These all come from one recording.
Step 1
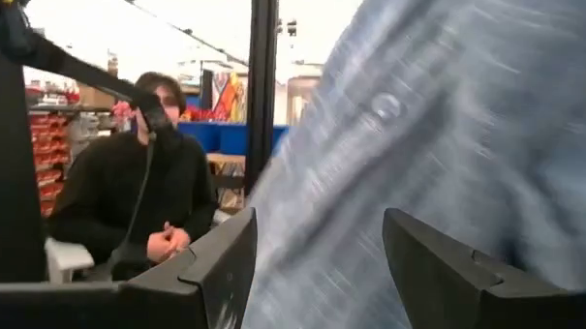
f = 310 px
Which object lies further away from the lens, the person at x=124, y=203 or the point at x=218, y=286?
The person at x=124, y=203

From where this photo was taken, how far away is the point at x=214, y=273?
About 64 millimeters

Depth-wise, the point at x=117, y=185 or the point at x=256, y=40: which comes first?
The point at x=256, y=40

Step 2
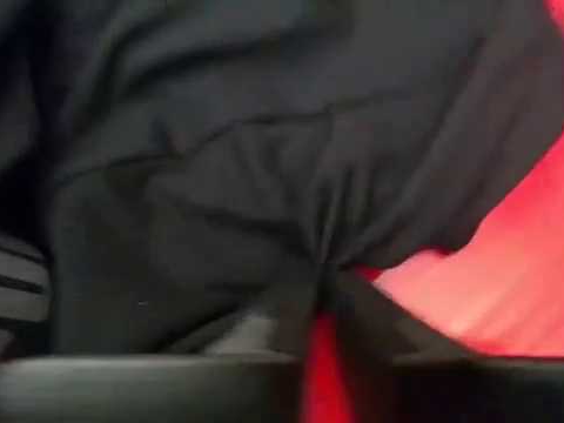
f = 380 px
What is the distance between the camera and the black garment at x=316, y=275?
About 109 millimeters

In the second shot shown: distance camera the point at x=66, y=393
About 34 millimeters

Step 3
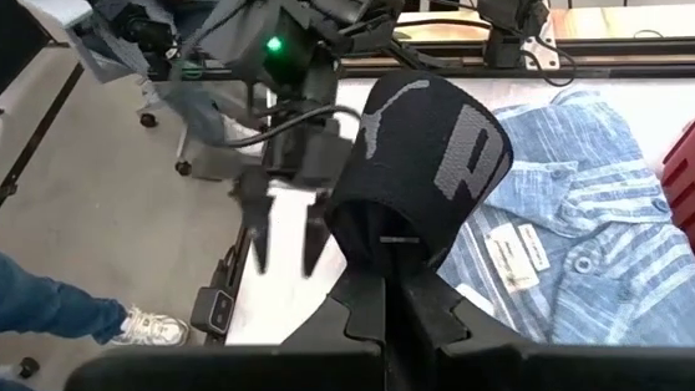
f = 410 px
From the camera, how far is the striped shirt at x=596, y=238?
About 302 millimeters

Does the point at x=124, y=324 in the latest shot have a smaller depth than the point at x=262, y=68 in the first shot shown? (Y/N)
N

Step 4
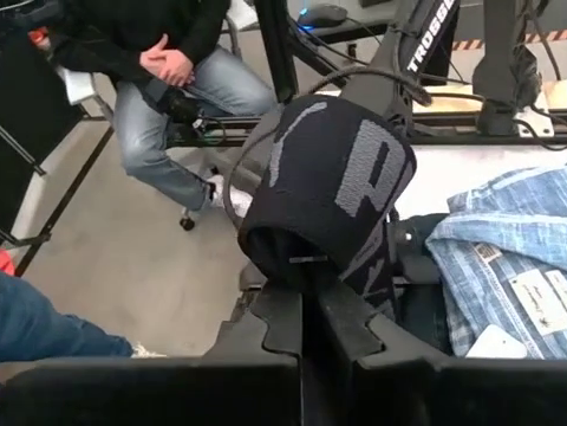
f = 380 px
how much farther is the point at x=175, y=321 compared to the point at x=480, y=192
About 1152 millimeters

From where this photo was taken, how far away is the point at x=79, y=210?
About 2088 millimeters

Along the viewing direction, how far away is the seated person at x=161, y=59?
About 1160 millimeters

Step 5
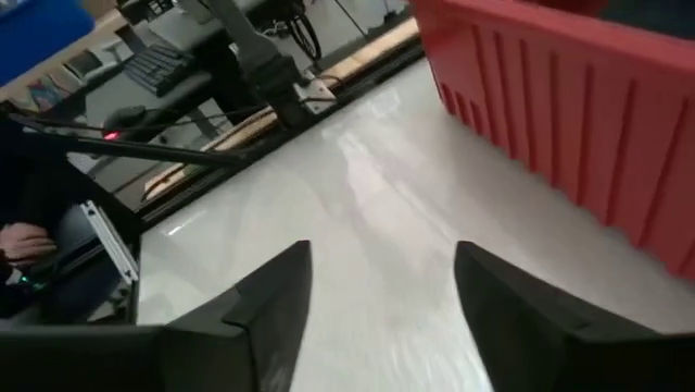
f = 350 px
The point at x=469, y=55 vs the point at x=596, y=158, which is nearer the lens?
The point at x=596, y=158

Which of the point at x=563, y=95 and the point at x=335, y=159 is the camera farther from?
The point at x=335, y=159

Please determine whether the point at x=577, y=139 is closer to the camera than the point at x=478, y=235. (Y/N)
Y

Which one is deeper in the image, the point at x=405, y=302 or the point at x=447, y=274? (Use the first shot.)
The point at x=405, y=302

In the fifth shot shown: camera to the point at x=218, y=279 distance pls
About 541 millimeters

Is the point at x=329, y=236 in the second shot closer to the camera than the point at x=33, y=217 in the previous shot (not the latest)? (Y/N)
Y

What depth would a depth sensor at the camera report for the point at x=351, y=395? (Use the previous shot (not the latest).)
About 63 millimeters

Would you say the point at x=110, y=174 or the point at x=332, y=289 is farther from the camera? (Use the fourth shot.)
The point at x=110, y=174

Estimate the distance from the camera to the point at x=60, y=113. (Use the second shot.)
About 139 millimeters

